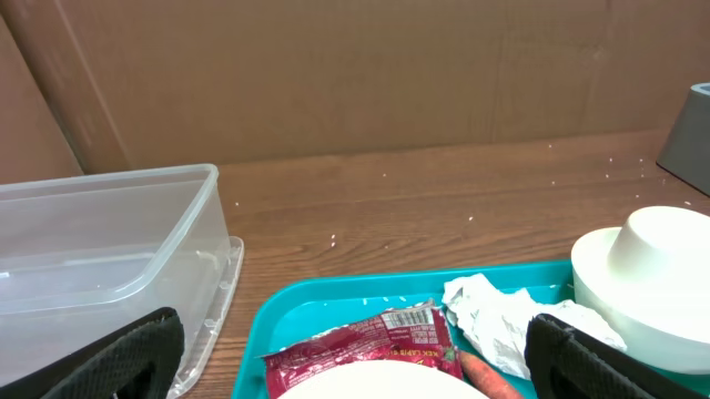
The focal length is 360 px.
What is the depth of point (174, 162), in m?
0.623
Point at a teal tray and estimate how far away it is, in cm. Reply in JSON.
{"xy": [318, 304], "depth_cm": 32.4}
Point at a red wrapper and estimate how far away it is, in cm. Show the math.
Pixel: (405, 336)
Edges: (264, 359), (450, 339)
Apparent span = sqrt((450 - 264)^2 + (359 - 339)^2) = 187 px
True span: about 13.0 cm
Depth = focal length * true span / apparent span = 360 * 13.0 / 187 = 25.0 cm
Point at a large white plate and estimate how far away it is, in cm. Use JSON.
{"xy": [375, 378], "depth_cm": 22.7}
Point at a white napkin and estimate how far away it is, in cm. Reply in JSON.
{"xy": [492, 314], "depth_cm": 25.6}
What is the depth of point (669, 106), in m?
0.572
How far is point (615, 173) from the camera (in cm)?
47.7
